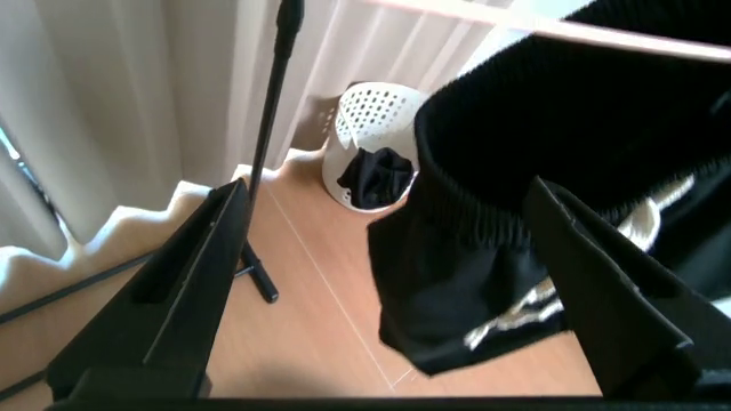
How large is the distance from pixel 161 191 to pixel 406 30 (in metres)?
0.856

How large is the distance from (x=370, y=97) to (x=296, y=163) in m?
0.375

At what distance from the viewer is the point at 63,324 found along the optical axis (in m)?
0.932

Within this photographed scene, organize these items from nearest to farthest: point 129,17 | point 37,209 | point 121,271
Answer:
point 129,17, point 37,209, point 121,271

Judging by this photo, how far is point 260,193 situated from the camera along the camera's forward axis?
129.4cm

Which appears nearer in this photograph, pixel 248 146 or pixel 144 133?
pixel 144 133

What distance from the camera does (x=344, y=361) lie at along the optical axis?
110.6cm

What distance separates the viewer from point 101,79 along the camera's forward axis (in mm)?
709

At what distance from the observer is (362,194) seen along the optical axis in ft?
3.607

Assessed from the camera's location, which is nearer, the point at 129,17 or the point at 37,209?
the point at 129,17

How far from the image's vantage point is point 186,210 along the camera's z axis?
3.893ft

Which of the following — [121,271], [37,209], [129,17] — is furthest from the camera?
[121,271]

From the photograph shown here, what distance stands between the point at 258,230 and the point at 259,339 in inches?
13.76

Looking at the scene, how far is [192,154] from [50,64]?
445 mm

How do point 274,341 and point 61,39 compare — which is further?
point 274,341

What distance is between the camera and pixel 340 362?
110.1cm

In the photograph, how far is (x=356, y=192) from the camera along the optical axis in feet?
3.622

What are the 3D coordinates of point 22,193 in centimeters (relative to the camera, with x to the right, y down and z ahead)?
(-72.4, -2.7, 77.9)

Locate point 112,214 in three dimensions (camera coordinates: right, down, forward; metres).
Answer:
(-0.740, 0.023, 1.086)

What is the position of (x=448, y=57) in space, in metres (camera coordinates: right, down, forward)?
(0.306, -0.540, 1.345)

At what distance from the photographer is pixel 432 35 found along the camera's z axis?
1.181 metres

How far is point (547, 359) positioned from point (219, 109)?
4.537 feet

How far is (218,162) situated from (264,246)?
0.298 m
